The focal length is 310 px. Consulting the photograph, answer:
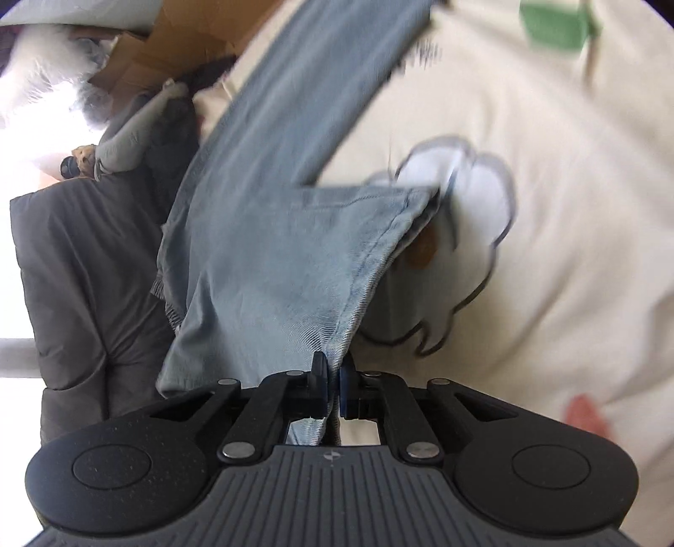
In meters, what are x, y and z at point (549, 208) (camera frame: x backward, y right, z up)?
(-0.142, 0.120, 0.044)

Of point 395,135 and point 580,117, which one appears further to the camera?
point 395,135

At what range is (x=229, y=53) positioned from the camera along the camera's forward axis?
549 millimetres

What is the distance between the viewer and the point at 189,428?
0.200ft

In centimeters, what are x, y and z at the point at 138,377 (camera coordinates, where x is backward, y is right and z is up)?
(-56.8, -43.2, -20.0)

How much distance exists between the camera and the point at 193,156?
0.473 metres

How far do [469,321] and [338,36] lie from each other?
313mm

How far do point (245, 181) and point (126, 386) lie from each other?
0.522 metres

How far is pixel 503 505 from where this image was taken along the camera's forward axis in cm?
3.8

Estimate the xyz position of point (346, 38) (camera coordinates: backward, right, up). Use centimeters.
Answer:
(-25.3, 1.1, 25.9)

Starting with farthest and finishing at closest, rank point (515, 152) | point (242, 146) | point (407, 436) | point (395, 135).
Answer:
point (242, 146), point (395, 135), point (515, 152), point (407, 436)

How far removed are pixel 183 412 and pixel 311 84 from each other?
1.108 feet

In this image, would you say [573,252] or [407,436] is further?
[573,252]

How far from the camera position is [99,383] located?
20.24 inches

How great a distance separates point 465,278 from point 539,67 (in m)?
0.154

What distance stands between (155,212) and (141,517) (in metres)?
0.670

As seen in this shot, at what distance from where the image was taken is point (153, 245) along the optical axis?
2.005 ft

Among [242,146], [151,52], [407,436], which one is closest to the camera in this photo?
[407,436]

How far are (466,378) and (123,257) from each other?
0.687m

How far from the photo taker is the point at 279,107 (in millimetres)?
330

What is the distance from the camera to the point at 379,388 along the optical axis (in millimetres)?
93

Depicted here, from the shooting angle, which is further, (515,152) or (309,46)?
(309,46)

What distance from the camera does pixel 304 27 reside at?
0.304m
